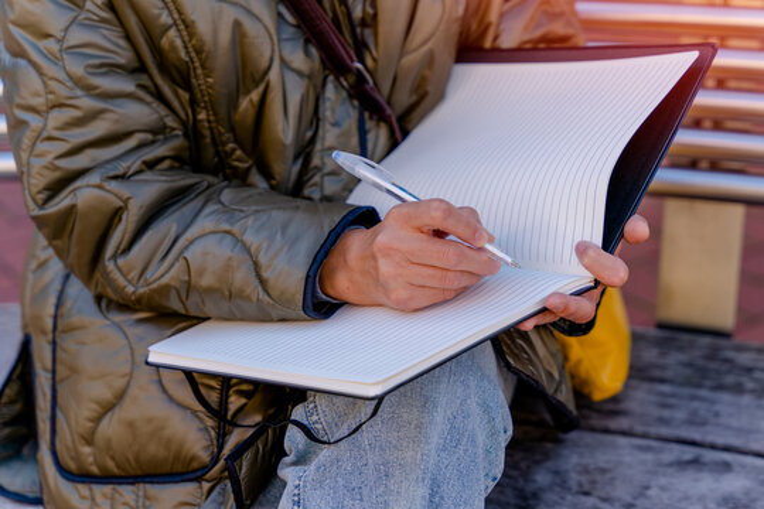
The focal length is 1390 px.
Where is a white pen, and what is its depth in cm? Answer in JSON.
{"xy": [395, 190], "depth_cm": 88.2}
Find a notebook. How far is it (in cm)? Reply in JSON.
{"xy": [517, 184], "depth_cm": 93.2}
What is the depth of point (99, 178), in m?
0.936
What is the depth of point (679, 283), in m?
1.305
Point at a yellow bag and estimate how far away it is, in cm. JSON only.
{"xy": [600, 351], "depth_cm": 115.3}
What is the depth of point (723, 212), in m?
1.264
